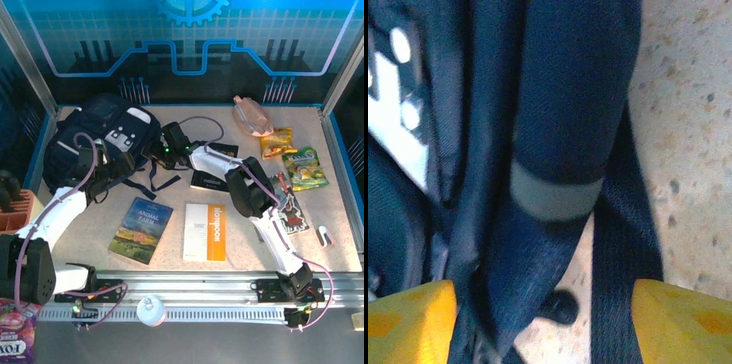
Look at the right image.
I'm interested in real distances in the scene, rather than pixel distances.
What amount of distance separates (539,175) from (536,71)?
0.089 ft

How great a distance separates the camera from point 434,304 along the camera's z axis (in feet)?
0.249

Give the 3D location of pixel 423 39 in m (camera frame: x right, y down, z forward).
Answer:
(-0.051, -0.057, 0.117)

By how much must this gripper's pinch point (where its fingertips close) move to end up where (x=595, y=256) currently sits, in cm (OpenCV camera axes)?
(1.9, -0.9, 1.5)

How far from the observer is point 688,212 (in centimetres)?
9.4

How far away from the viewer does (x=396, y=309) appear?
6.9 centimetres

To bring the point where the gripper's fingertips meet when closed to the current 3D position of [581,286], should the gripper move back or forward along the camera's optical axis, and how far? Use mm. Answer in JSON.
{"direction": "forward", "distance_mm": 39}

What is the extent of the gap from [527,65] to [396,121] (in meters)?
0.114

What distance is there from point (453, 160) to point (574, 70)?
0.080m

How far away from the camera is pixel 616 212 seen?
0.343ft

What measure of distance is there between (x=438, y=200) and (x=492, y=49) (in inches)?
3.41

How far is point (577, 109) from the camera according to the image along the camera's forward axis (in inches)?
2.95

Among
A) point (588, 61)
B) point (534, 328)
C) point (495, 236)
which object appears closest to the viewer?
point (588, 61)

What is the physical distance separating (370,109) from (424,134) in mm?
71

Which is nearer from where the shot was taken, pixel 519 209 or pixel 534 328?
pixel 519 209

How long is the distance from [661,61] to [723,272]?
6.7cm

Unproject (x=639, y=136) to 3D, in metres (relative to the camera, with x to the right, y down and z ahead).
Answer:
(0.030, -0.016, 0.102)

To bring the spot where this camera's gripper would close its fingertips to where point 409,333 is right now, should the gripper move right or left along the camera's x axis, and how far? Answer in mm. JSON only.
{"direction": "left", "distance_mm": 28}

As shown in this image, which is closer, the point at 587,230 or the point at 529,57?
the point at 529,57

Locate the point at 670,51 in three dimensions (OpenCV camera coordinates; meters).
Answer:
(0.036, -0.040, 0.091)

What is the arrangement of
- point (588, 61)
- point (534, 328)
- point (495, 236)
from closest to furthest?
point (588, 61)
point (495, 236)
point (534, 328)

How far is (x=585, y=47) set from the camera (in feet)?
0.230

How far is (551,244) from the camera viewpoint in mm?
91

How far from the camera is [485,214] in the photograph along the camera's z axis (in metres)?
0.123

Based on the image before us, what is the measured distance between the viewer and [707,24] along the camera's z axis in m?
0.083

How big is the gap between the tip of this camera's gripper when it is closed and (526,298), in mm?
14
